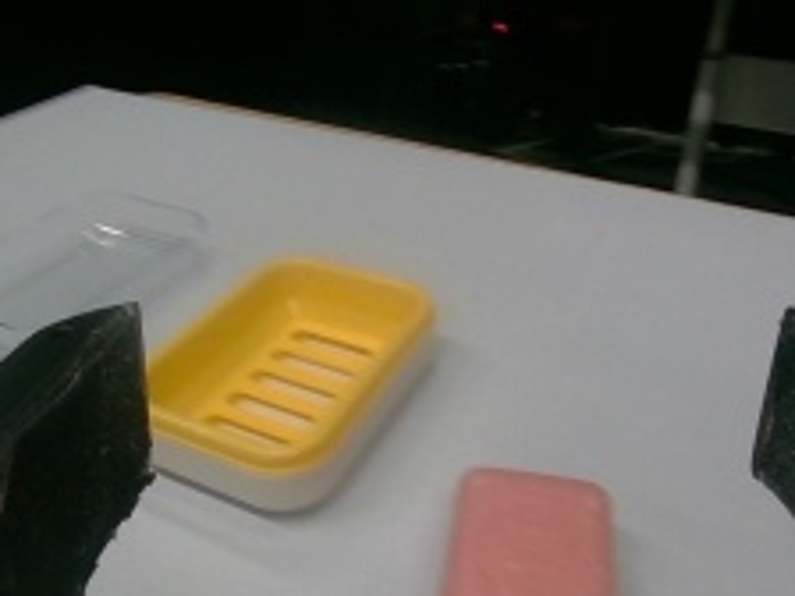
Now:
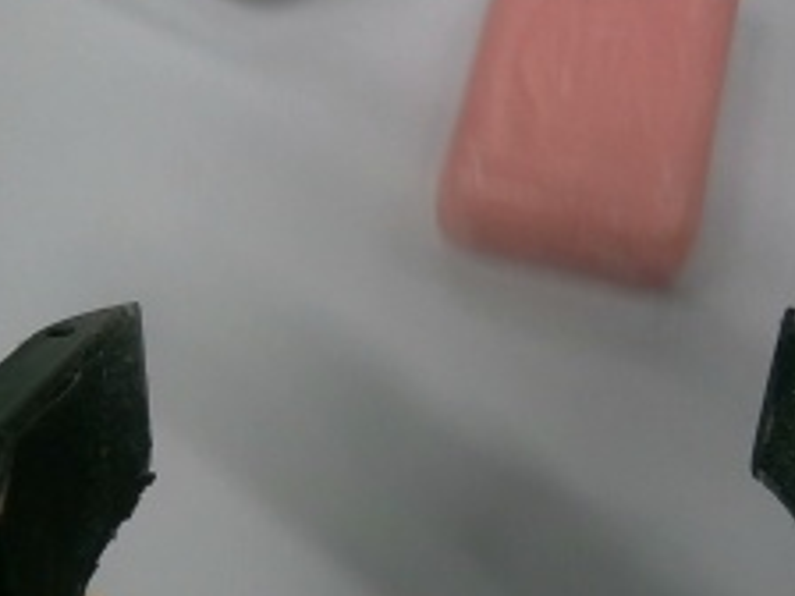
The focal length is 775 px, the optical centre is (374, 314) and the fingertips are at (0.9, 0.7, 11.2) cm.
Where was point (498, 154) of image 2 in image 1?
out of view
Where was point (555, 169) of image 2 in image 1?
out of view
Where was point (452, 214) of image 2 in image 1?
out of view
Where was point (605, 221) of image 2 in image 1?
out of view
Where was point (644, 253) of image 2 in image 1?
out of view
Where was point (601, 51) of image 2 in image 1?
[533, 547]
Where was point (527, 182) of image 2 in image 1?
out of view
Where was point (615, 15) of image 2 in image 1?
[538, 524]
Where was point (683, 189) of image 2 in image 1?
out of view
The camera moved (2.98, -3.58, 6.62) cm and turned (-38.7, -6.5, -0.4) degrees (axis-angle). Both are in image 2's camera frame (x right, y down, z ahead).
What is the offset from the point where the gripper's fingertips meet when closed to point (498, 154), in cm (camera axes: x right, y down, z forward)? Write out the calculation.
In image 1: out of view, so can't triangulate
Depth ≈ 15.7 cm
Right of the camera = (x - centre x) × depth / focal length = (498 - 374) × 15.7 / 775 = 2.5 cm
Down from the camera = (y - centre y) × depth / focal length = (154 - 314) × 15.7 / 775 = -3.2 cm
From the fingertips = (right, down, depth) - fingertips = (2.5, -3.2, 15.7) - (0.9, 0.7, 11.2) = (1.6, -3.9, 4.5) cm
Between the fingers? no
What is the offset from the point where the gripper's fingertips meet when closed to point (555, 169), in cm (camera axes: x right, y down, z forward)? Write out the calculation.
In image 1: out of view, so can't triangulate
Depth ≈ 15.3 cm
Right of the camera = (x - centre x) × depth / focal length = (555 - 374) × 15.3 / 775 = 3.6 cm
Down from the camera = (y - centre y) × depth / focal length = (169 - 314) × 15.3 / 775 = -2.9 cm
From the fingertips = (right, down, depth) - fingertips = (3.6, -2.9, 15.3) - (0.9, 0.7, 11.2) = (2.7, -3.6, 4.1) cm
Between the fingers? no
